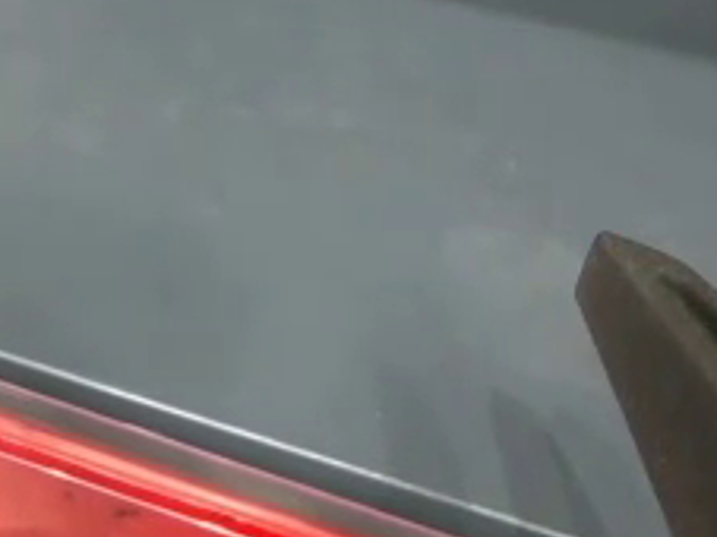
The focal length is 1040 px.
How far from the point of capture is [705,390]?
10.9cm

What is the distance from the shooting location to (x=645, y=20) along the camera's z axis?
0.28m

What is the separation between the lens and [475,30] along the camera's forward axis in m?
0.27

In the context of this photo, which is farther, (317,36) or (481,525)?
(317,36)

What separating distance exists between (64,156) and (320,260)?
0.196 feet

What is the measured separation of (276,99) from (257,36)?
0.02m

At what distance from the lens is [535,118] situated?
252 mm

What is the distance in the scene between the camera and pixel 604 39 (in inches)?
10.87

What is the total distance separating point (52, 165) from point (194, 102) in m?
0.04

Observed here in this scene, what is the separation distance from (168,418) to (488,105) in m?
0.12

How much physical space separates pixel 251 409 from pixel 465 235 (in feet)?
0.21

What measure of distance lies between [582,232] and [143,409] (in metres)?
0.10

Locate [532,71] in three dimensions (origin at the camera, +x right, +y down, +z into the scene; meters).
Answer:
(0.039, -0.047, 0.262)

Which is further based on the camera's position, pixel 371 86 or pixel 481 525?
pixel 371 86

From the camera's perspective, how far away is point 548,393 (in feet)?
0.66

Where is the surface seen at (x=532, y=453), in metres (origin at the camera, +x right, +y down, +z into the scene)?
(0.029, 0.033, 0.193)

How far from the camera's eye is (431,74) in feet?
0.84

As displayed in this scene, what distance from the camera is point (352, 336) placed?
0.659 feet

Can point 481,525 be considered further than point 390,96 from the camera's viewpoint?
No

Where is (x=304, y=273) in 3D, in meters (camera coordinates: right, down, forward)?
(-0.011, 0.001, 0.209)

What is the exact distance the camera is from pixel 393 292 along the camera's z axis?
210 millimetres
